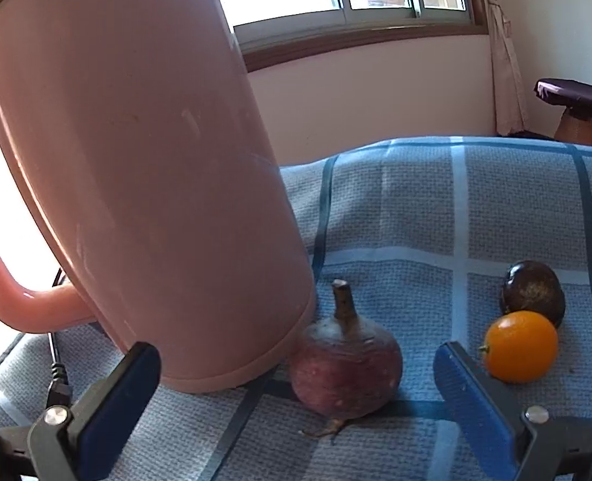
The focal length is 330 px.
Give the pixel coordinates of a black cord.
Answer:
[56, 368]

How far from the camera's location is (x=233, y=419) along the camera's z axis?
6.02 inches

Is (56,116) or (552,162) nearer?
(56,116)

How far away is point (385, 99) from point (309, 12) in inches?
18.67

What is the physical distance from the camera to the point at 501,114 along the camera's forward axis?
1808 mm

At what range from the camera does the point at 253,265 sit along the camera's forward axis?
0.158 metres

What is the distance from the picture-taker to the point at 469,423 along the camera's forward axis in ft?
0.253

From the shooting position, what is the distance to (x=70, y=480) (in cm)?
4.1

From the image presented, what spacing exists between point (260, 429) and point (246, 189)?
0.385 feet

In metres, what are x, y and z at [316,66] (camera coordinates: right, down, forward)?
(0.067, -0.583, 1.001)

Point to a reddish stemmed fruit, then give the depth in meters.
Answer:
(345, 376), 0.122 meters

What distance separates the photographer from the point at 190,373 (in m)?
0.164

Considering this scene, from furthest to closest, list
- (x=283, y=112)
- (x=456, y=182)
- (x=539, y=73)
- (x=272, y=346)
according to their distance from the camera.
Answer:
(x=539, y=73) → (x=283, y=112) → (x=456, y=182) → (x=272, y=346)

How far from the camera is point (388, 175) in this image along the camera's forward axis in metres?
0.235

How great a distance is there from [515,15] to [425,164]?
2412mm

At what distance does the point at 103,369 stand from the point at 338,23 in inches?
50.48

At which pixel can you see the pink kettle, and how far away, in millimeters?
(132, 151), 111 millimeters

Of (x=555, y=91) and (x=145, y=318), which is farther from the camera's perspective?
(x=555, y=91)

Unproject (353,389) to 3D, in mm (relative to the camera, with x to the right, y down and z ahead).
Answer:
(23, 59, 121)

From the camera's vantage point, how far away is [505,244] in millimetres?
190
